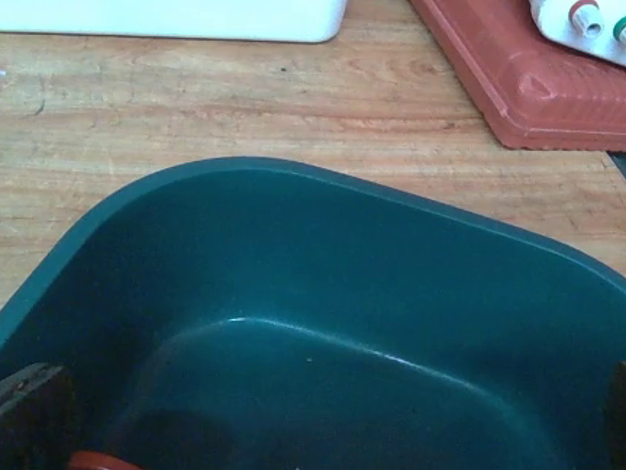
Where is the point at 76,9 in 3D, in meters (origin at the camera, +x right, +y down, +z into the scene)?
(-0.119, -0.114, 0.279)

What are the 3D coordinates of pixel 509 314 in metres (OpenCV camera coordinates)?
(0.059, 0.024, 0.170)

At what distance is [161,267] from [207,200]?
0.025 metres

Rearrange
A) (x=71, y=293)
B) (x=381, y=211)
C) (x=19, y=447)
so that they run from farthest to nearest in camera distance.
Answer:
(x=381, y=211)
(x=71, y=293)
(x=19, y=447)

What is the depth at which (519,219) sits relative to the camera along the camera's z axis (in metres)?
0.256

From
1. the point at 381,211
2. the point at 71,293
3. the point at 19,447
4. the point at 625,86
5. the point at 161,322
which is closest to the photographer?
the point at 19,447

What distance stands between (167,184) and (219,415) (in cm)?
7.3

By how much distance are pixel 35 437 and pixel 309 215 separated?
9.4cm

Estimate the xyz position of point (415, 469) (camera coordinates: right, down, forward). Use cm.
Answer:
(3.1, 7.0, 17.3)

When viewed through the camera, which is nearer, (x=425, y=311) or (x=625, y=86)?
(x=425, y=311)

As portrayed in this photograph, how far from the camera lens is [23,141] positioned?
24.1 centimetres

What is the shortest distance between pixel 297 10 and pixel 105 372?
0.219 m

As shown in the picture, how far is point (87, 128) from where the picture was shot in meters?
0.252

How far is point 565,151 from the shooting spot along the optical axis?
29.3 cm

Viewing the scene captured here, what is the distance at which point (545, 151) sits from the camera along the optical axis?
291 mm

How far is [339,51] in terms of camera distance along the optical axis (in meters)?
0.324

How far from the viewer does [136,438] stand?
0.168 meters

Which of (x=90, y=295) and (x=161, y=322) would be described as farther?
(x=161, y=322)

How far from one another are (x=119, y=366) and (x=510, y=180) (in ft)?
0.646

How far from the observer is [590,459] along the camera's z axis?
168mm

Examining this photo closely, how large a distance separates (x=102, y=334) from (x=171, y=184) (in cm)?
4.4

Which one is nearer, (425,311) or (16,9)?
(425,311)

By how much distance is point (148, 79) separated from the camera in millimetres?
281
